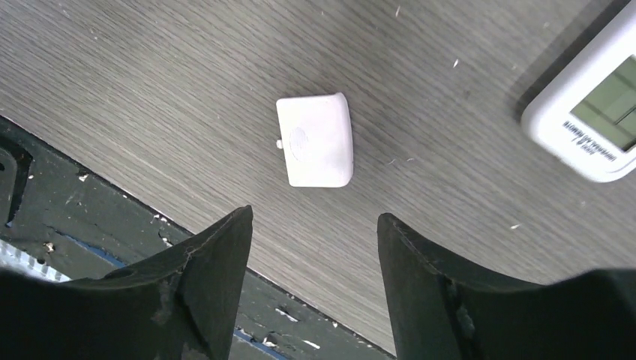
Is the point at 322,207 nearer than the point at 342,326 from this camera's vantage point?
Yes

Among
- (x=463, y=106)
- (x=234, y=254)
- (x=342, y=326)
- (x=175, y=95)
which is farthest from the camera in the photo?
(x=342, y=326)

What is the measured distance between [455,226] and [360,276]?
2.64 inches

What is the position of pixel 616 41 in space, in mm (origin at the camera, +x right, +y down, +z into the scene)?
(107, -50, 116)

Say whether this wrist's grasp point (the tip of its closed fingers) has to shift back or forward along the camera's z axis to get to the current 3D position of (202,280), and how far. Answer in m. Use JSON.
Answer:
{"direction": "back", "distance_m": 0.061}

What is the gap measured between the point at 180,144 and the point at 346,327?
0.17 meters

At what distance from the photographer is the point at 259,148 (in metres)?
0.18

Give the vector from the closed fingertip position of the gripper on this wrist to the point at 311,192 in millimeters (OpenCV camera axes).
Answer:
(-2, -10, 36)

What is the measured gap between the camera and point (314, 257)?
207mm

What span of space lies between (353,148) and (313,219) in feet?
0.17

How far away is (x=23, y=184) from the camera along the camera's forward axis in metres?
0.21

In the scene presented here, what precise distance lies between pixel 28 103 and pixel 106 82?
5.8cm

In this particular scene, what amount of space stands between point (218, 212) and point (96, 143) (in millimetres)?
84

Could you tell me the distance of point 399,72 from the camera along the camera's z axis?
150mm

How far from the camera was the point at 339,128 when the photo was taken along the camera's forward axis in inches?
6.26

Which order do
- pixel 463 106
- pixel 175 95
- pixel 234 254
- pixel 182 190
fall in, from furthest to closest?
pixel 182 190
pixel 175 95
pixel 463 106
pixel 234 254

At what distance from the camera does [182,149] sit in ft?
0.61

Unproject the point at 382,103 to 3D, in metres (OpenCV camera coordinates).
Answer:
(0.031, -0.038, 0.158)

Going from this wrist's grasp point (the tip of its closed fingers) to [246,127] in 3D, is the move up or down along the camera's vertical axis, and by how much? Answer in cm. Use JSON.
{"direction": "up", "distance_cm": 4.6}

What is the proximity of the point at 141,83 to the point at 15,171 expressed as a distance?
110mm

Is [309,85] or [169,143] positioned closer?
[309,85]

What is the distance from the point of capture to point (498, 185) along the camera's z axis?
0.17 m

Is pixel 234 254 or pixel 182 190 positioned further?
pixel 182 190

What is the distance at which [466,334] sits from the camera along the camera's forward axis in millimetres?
62

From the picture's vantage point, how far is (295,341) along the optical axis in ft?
0.81

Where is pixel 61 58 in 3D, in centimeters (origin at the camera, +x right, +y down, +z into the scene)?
(-14.0, -6.6, 17.3)

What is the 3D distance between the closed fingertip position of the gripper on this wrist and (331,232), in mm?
50
